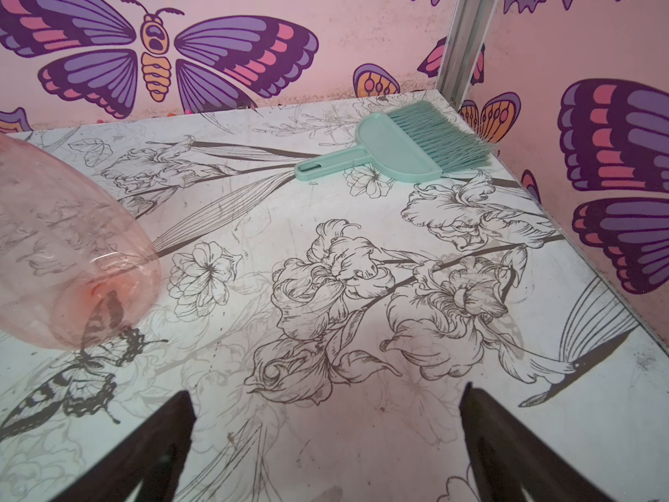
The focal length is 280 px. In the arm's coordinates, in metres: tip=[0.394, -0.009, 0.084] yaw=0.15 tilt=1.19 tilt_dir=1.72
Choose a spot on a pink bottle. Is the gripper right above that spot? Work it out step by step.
Pink bottle: pixel (47, 258)
Going straight down, the gripper lands at: (330, 447)
Gap right in the picture: about -0.145 m
Gap up in the picture: about 0.063 m
Picture right, in the arm's axes = (cos(yaw), sin(yaw)) = (cos(0.15), sin(0.15)) = (0.989, 0.149)
Picture up, in the arm's axes = (-sin(yaw), cos(yaw)) = (-0.149, 0.989)
Move = gap right * picture right + gap up * picture up = -0.145 * (0.989, 0.149) + 0.063 * (-0.149, 0.989) = (-0.153, 0.041) m
Target = tip + move = (0.394, -0.009) + (-0.153, 0.041) = (0.241, 0.032) m
Distance to move = sqrt((-0.153)^2 + 0.041^2) = 0.158 m
Lined up (within 0.02 m)? 0.158 >= 0.02, so no
